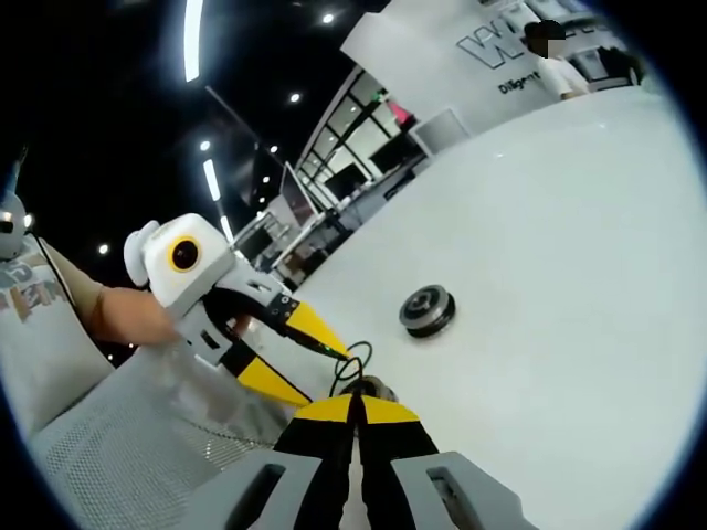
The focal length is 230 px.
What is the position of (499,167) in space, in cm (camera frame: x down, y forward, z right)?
(-20.7, 33.0, 26.1)

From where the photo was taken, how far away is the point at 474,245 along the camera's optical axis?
0.213 m

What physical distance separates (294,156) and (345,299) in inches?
170.05

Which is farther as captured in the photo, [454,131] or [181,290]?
[454,131]

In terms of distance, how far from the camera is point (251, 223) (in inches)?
169.98

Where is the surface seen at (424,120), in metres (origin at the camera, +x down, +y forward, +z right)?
(-1.178, 1.371, 0.504)

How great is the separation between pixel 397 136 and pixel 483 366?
3023mm

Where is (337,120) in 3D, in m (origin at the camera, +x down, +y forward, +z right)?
(-2.546, 3.075, -0.297)

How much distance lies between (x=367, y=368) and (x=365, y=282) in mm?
173

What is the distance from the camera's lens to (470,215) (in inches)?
10.65

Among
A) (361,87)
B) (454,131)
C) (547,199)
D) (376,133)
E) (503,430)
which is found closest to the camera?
(503,430)

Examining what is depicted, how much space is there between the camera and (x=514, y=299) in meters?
0.129

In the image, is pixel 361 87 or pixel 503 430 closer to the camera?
pixel 503 430

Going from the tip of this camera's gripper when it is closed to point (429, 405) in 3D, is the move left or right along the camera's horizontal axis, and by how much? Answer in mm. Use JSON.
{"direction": "right", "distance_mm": 38}

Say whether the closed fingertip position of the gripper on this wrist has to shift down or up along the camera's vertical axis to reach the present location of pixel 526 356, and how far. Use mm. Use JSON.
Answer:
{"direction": "up", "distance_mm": 22}

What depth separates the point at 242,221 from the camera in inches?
165.56

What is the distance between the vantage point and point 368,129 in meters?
2.958

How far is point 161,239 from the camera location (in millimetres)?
127

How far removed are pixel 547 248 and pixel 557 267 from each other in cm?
2.5

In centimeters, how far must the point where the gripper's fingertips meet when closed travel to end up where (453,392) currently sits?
5.2

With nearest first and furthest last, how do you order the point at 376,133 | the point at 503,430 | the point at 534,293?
the point at 503,430, the point at 534,293, the point at 376,133

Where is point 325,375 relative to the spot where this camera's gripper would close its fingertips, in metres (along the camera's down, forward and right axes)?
(0.031, 0.089, -0.034)

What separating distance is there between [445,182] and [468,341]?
472 millimetres

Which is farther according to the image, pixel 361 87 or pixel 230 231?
pixel 230 231

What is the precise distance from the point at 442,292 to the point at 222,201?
4.086m

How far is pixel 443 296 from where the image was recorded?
0.158m

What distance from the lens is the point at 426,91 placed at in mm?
1605
